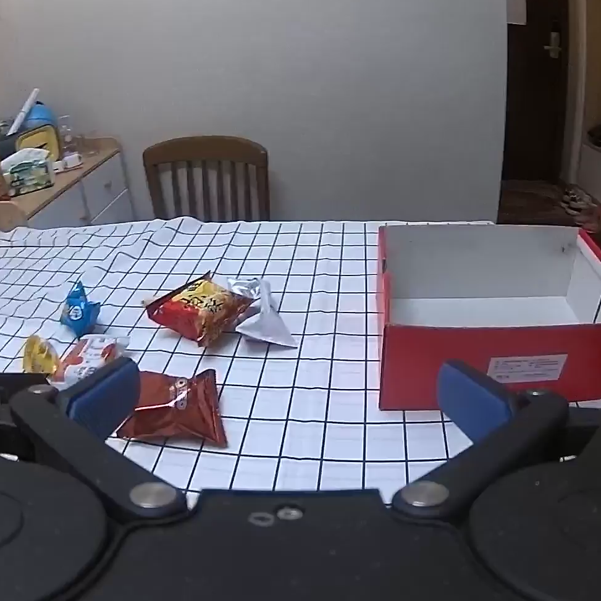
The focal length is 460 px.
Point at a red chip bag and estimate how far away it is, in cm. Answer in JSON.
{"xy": [202, 307], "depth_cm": 53.8}
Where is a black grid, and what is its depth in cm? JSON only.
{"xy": [306, 424], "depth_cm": 43.8}
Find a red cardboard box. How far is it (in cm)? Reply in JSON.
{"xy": [529, 304], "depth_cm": 57.3}
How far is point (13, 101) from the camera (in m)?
1.323
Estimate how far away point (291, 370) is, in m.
0.511
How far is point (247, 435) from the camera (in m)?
0.429
